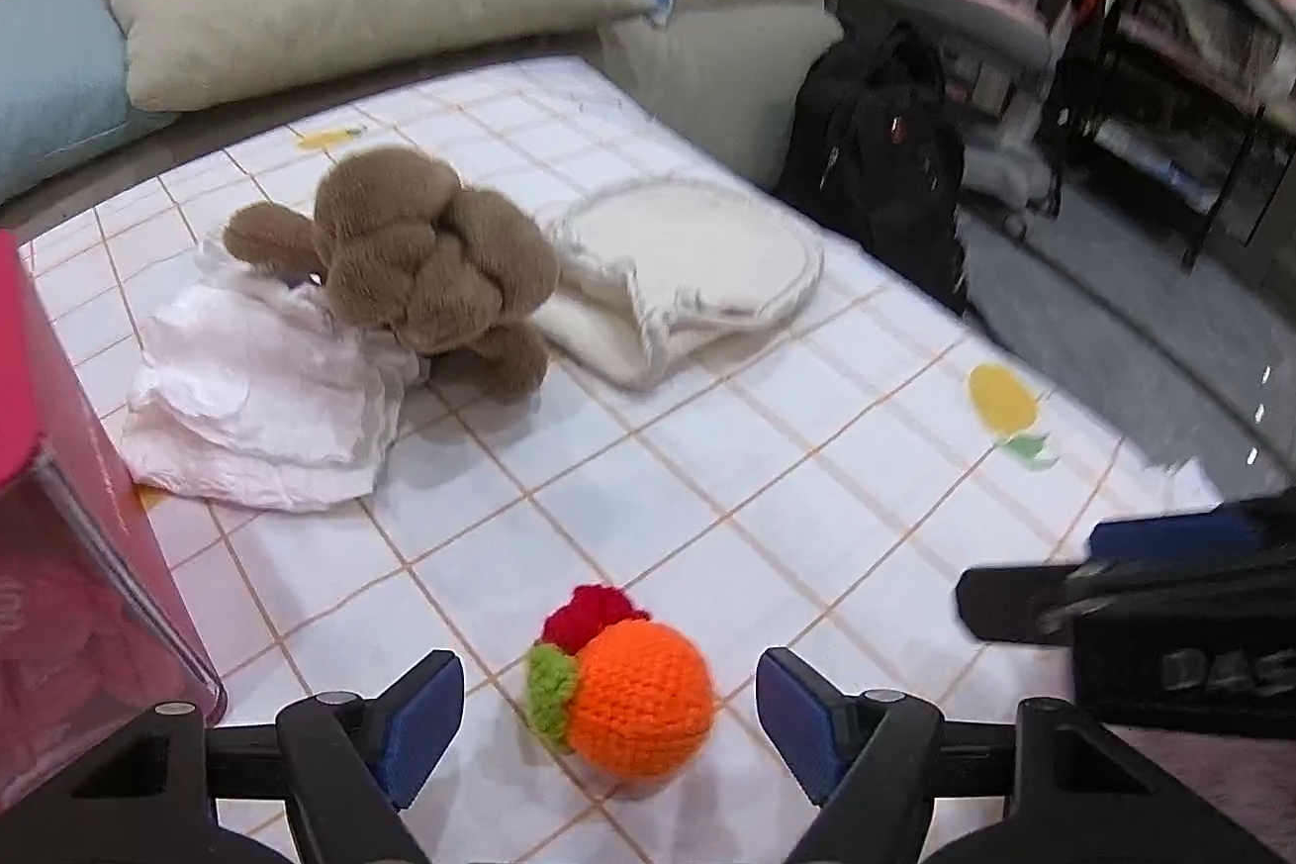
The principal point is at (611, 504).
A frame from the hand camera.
### Tell me the coordinates of the orange crochet ball in the camera's frame of reference, where the axes are x right, y down, z forward, in centimeters.
(0.7, 5.2, 17.0)

### Where is the brown plush toy located with respect to the camera? Answer as x, y, z in centimeters, with axes x right, y down, z forward.
(-5.2, -6.5, 19.8)

